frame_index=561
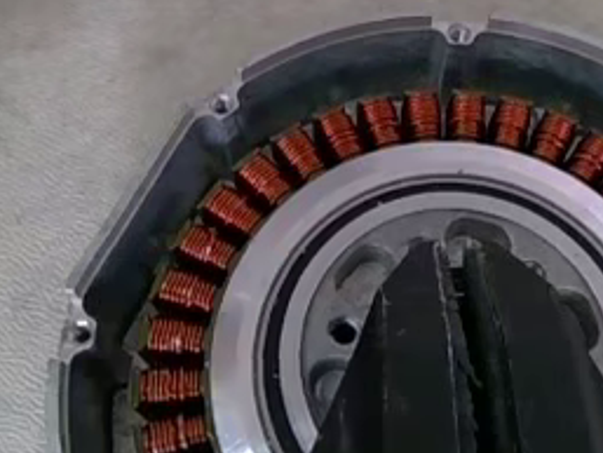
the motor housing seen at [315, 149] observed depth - 0.12 m
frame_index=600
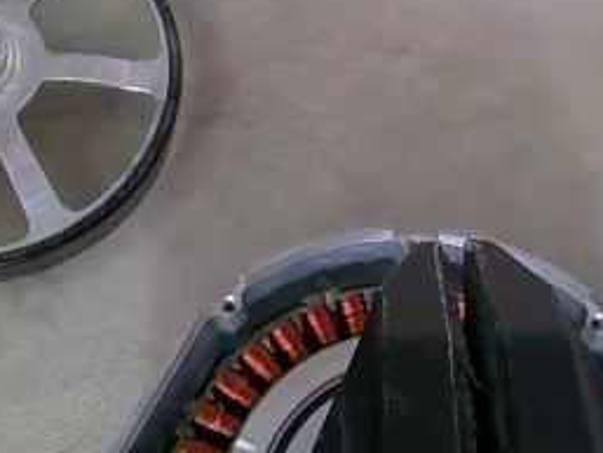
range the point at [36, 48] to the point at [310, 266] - 0.09 m
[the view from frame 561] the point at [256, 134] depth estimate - 0.13 m
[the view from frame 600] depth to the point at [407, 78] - 0.22 m
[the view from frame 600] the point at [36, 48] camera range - 0.19 m
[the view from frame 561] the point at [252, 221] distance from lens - 0.11 m
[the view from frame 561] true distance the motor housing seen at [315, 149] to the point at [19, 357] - 0.06 m
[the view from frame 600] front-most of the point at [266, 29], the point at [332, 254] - the point at [332, 254]
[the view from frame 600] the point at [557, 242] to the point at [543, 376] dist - 0.13 m
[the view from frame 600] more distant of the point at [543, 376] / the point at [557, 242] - the point at [557, 242]
